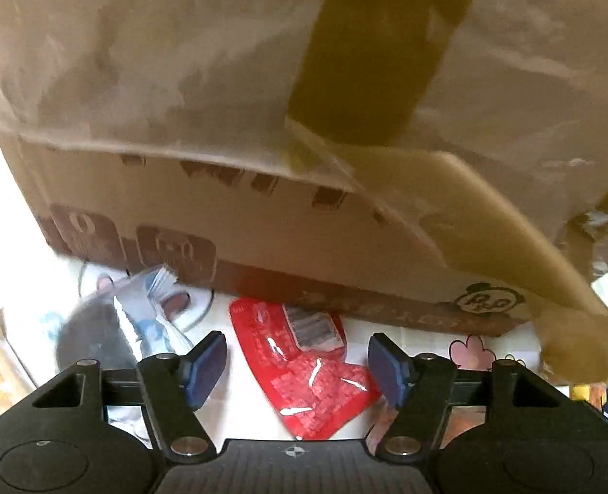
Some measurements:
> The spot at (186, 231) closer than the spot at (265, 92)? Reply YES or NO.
NO
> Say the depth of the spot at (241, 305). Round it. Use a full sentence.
The spot at (241, 305) is at a depth of 19 centimeters.
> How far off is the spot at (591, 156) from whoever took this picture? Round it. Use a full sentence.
The range from the camera to the spot at (591, 156) is 7 centimeters.
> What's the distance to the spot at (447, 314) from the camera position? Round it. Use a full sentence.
Along the camera's viewing axis, the spot at (447, 314) is 19 centimeters out.
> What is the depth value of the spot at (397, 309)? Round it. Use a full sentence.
Looking through the camera, the spot at (397, 309) is about 19 centimeters away.
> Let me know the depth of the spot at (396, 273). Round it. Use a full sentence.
The spot at (396, 273) has a depth from the camera of 15 centimeters.
